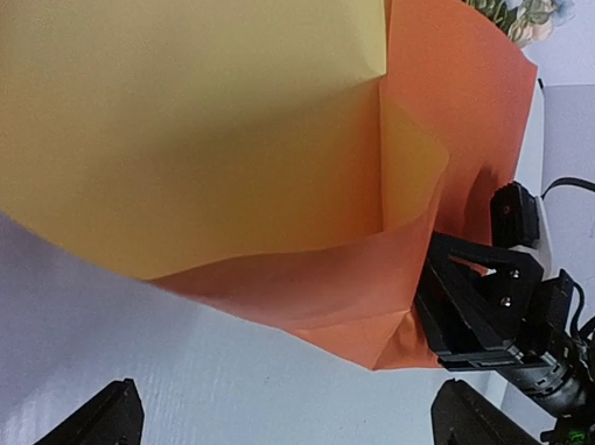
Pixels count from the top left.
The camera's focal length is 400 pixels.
In this photo, of point 211,97 and point 336,73, the one closer to the camera is point 211,97.
Along the camera's viewing axis, point 39,429 is 10.2 cm out.
The distance between the camera and point 489,339 comes out to 20.3 cm.
The scene depth at point 256,20 is 15.4 cm.
From the camera's viewpoint, the farther of point 396,297 and point 576,174 is point 576,174.
Point 39,429 and point 489,339 are 22.0 cm apart.
